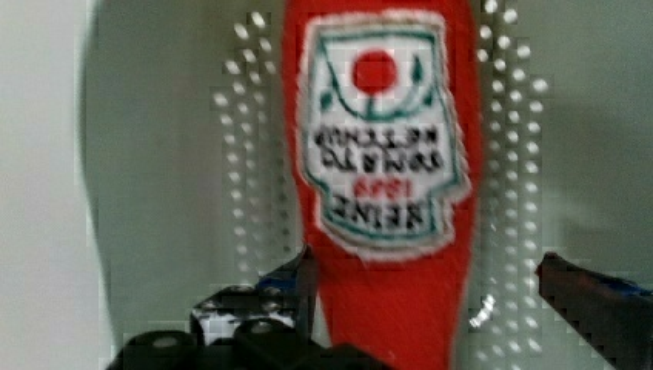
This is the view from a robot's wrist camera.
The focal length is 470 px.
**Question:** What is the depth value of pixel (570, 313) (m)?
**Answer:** roughly 0.151 metres

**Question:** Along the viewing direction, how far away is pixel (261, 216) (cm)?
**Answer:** roughly 19.6 centimetres

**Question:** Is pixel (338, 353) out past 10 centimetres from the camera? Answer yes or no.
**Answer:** no

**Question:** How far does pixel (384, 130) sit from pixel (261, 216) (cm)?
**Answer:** roughly 7.0 centimetres

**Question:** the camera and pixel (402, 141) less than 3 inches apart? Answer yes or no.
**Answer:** no

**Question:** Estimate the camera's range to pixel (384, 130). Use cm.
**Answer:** roughly 15.5 centimetres

